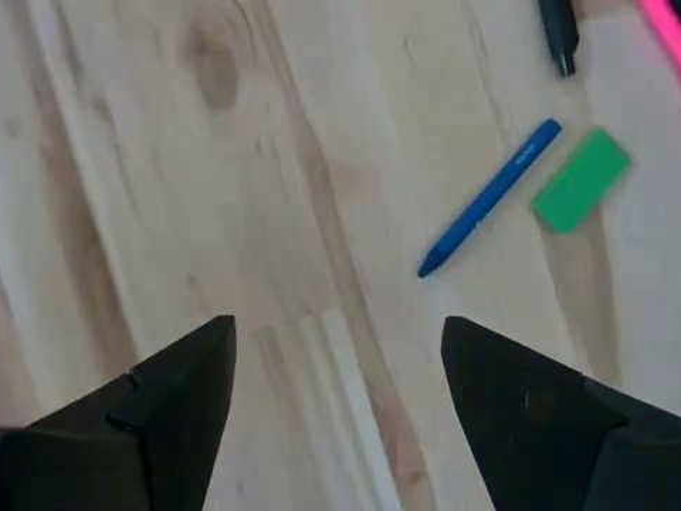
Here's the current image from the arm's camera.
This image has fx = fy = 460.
Input: Is the blue stick at <488, 199> inside a full-height crop that spans from the image's right edge to the gripper?
[A] yes [B] no
Output: [A]
Input: Suppose the green eraser at <580, 180> was the goal and the gripper had been traveling to the left as the camera sees it. Has it overshot or stopped short?
[A] overshot [B] stopped short
Output: [A]
